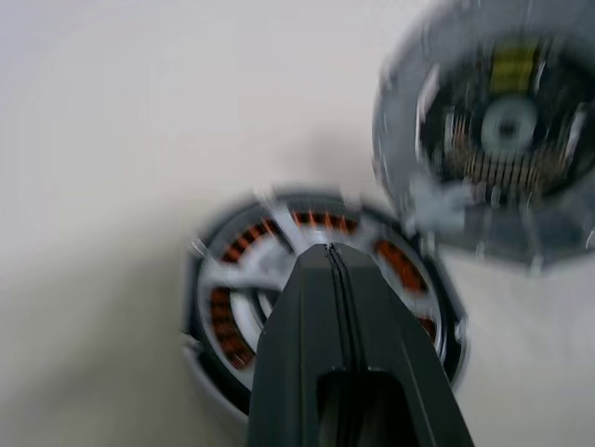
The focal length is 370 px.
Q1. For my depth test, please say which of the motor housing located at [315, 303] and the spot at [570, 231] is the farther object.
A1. spot at [570, 231]

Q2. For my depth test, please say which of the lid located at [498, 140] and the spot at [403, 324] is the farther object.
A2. lid located at [498, 140]

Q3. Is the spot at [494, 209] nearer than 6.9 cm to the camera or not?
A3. Nope

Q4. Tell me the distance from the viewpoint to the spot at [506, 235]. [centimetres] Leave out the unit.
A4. 12.5

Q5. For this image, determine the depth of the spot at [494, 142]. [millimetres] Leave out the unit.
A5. 127

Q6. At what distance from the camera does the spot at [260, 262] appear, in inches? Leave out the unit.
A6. 5.1

